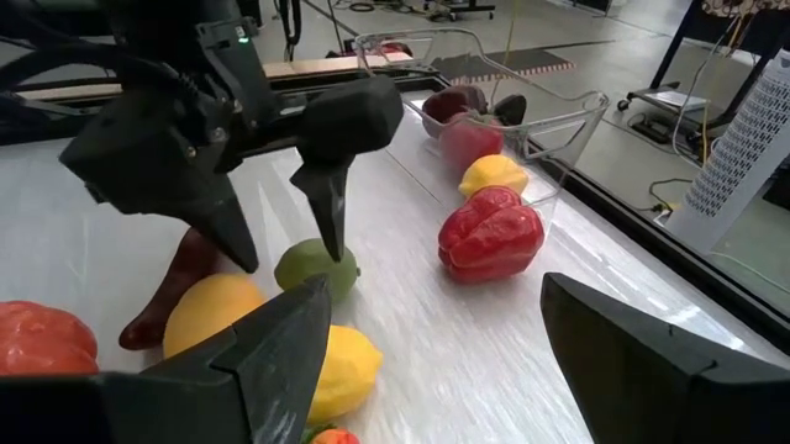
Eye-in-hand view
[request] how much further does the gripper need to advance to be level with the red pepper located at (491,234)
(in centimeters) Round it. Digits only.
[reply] 18
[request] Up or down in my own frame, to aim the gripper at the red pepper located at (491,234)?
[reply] down
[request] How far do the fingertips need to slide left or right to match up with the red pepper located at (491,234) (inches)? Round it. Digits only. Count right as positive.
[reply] 2
